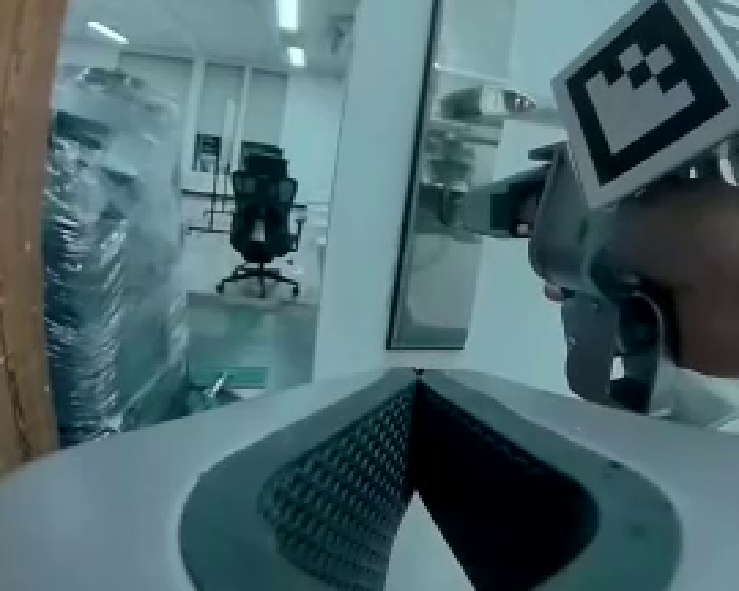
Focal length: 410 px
| viewer distance to the point at (165, 231) | 100.6 centimeters |
| measured distance the point at (255, 313) to the point at (573, 212) | 259.8 centimeters |
| farther item, the point at (255, 313) vs the point at (573, 212) | The point at (255, 313) |
| the point at (220, 12) depth estimate | 276.2 centimeters |
| the point at (647, 376) depth value | 12.8 centimeters |
| the point at (603, 77) camera range | 11.1 centimeters |
